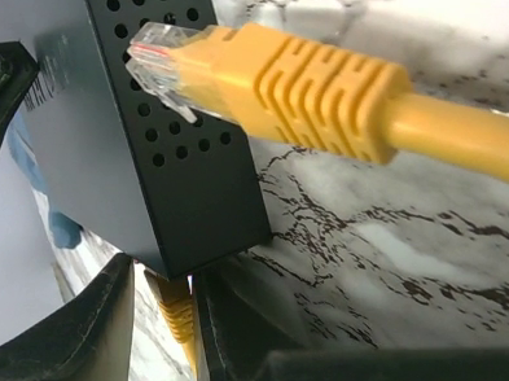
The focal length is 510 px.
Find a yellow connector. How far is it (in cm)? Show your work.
Position in the image: (290, 90)
Edge pixels: (354, 157), (382, 60)
Size in the image = sqrt((382 - 354)^2 + (157 - 60)^2) = 101 px
Physical size ≈ 1.1 cm
Distance from the camera = focal length * physical size / size in the image = 510 * 1.1 / 101 = 5.6 cm
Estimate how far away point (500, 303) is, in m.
0.06
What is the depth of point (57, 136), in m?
0.16
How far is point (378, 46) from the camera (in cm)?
6.6
